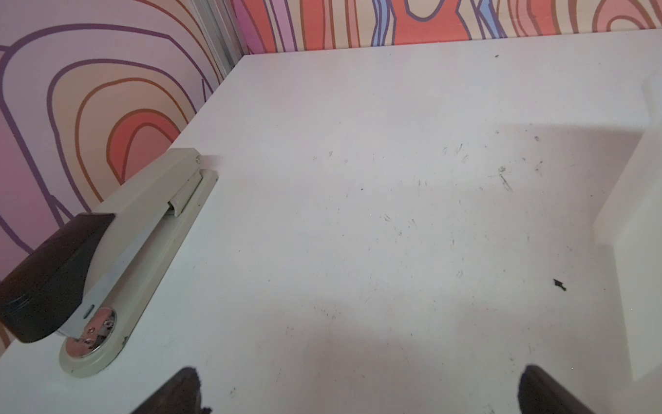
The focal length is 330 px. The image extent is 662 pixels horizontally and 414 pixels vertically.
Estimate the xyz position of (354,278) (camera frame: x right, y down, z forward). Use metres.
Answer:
(0.015, 0.041, 0.201)

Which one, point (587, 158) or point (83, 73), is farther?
point (83, 73)

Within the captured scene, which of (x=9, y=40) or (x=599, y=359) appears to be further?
(x=9, y=40)

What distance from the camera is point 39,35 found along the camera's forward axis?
0.28 metres

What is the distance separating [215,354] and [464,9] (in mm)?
410

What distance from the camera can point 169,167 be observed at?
0.25 m

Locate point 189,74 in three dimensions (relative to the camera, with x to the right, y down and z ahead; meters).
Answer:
(-0.178, -0.158, 0.432)

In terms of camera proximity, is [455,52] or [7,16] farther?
[455,52]

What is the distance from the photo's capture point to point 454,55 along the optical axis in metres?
0.34

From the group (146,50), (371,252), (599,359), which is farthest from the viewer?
(146,50)

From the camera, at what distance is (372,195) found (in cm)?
24.0

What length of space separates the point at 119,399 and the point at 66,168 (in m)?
0.21

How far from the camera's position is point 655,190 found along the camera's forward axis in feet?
0.41

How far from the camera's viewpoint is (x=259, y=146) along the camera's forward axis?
0.31m

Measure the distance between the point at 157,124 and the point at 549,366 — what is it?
417 millimetres

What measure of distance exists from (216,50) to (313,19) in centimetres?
14.2

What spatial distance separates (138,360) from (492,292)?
20.6 cm

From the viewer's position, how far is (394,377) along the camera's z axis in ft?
0.53

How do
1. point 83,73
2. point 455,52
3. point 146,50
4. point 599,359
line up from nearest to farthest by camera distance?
point 599,359
point 83,73
point 455,52
point 146,50

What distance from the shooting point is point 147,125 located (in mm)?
379

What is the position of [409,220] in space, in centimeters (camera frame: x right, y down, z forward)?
(5.4, 0.8, 21.9)

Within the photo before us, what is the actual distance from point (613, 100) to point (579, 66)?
54 mm

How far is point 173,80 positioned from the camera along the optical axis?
41.0 cm
